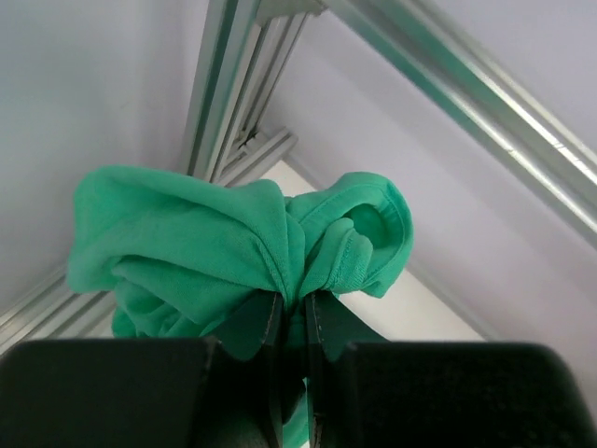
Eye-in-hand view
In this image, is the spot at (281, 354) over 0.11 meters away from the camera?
Nope
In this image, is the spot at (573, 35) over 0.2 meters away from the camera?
Yep
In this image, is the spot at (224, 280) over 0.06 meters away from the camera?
Yep
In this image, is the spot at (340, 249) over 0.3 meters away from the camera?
Nope
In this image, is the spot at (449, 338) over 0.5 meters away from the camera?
Yep
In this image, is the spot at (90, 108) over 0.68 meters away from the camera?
Nope
